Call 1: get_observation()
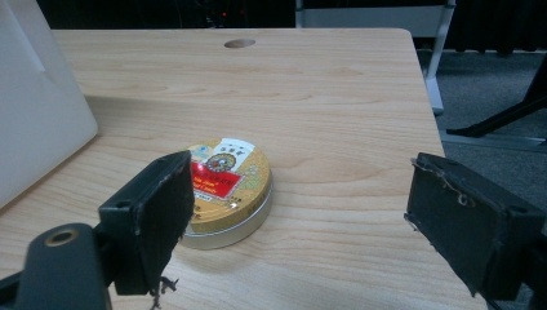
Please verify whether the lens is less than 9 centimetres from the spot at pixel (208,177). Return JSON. {"estimate": false}
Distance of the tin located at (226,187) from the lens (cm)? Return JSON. {"estimate_cm": 15.3}
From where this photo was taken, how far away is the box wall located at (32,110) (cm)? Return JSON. {"estimate_cm": 18.8}
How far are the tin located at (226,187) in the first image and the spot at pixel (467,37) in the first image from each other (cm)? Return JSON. {"estimate_cm": 225.0}
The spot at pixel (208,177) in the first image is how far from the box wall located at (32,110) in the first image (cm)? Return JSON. {"estimate_cm": 13.6}
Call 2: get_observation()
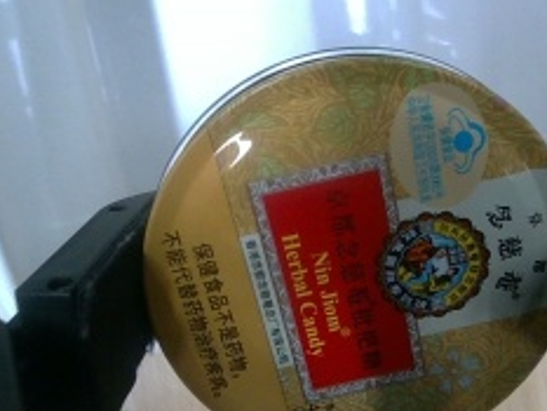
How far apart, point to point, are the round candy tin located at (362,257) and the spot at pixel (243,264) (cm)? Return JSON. {"estimate_cm": 1.9}
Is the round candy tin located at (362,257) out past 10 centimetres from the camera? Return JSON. {"estimate": false}
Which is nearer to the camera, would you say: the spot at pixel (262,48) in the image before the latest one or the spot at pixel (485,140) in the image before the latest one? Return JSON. {"estimate": "spot at pixel (262,48) in the image before the latest one"}
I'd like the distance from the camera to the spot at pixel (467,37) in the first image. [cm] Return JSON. {"estimate_cm": 181.6}
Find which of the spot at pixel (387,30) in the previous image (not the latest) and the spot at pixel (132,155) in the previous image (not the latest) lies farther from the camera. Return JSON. {"estimate": "spot at pixel (387,30) in the previous image (not the latest)"}
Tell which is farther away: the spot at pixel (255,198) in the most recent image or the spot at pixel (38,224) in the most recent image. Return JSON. {"estimate": "spot at pixel (38,224) in the most recent image"}
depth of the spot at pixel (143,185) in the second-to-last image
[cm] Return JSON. {"estimate_cm": 6.9}
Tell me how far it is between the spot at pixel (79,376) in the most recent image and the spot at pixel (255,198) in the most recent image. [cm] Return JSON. {"estimate_cm": 3.4}
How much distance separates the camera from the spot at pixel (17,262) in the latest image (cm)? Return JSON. {"estimate_cm": 26.6}
